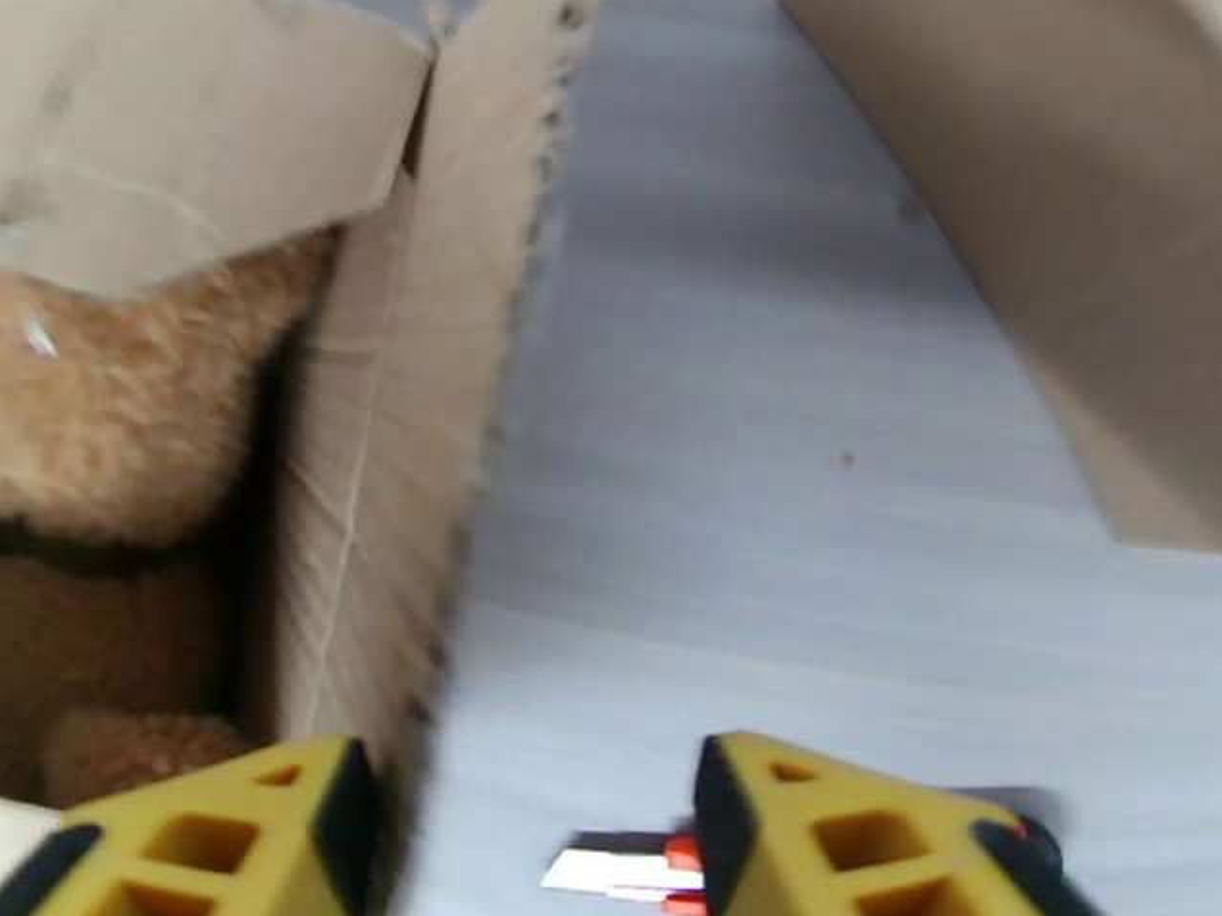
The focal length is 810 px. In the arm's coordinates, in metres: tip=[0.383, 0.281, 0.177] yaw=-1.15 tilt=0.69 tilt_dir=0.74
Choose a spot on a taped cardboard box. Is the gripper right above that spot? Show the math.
Taped cardboard box: at (83, 110)
Where the gripper would land: (678, 608)
Error right in the picture: about -0.080 m
Error up in the picture: about 0.096 m
Picture right, in the arm's axes = (cos(yaw), sin(yaw)) = (cos(-1.15), sin(-1.15)) = (0.408, -0.913)
Picture up, in the arm's axes = (-sin(yaw), cos(yaw)) = (0.913, 0.408)
Move = error right * picture right + error up * picture up = -0.080 * (0.408, -0.913) + 0.096 * (0.913, 0.408) = (0.055, 0.112) m
New position = tip + move = (0.383, 0.281) + (0.055, 0.112) = (0.438, 0.393) m
Distance to move = sqrt(0.055^2 + 0.112^2) = 0.125 m
Lined up (within 0.02 m)? 0.125 >= 0.02, so no
